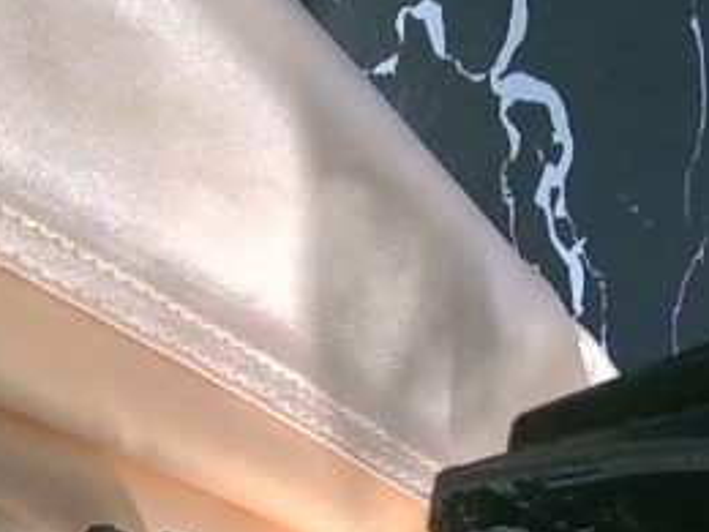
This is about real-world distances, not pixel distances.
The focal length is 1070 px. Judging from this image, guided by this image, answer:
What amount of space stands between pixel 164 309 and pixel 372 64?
0.199ft

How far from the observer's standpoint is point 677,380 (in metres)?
0.159

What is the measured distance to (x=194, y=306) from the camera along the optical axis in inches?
5.92

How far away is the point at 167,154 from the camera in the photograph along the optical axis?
0.144 metres

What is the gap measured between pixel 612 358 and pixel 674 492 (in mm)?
115

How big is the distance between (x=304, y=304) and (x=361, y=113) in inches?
1.17

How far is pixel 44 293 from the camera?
13.5 centimetres

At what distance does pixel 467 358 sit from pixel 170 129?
72 mm

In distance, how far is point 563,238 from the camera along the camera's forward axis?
22.8 centimetres

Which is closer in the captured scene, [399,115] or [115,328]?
[115,328]

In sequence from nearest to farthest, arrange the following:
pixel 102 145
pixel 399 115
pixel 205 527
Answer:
pixel 102 145 < pixel 205 527 < pixel 399 115

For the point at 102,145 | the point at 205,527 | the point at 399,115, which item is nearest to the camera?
the point at 102,145

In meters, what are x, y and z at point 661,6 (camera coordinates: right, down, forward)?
(0.058, -0.049, 0.230)

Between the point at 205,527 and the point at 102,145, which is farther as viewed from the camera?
the point at 205,527

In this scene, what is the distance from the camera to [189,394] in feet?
0.498

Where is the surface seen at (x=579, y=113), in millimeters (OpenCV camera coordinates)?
(42, -28, 222)

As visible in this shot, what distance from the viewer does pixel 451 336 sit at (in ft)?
0.611

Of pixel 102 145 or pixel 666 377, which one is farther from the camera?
pixel 666 377

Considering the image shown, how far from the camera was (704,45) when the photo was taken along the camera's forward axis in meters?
0.242

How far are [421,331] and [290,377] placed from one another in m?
0.028

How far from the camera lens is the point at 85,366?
0.461 feet

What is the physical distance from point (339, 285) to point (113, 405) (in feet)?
0.136

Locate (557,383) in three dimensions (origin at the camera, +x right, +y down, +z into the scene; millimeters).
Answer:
(38, 23, 209)
